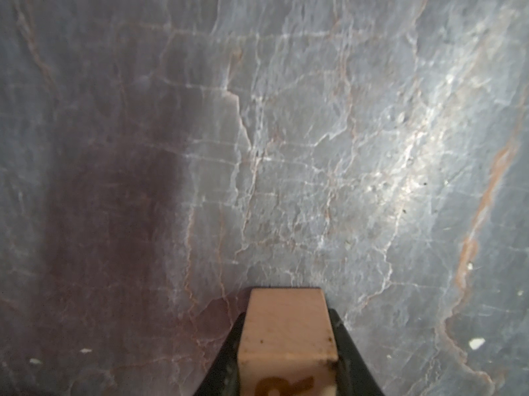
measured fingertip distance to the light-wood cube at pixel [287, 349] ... 3 cm
